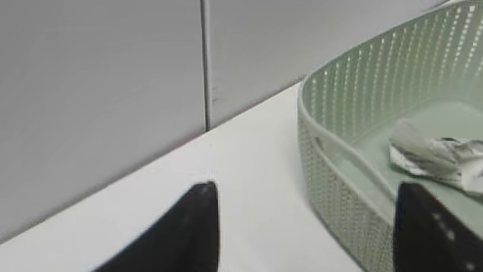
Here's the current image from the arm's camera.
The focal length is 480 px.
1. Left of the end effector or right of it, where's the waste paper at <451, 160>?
right
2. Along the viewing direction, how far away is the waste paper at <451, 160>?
around 12.8 in
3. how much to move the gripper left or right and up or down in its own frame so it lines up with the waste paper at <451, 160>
4.0 in right / 3.5 in down
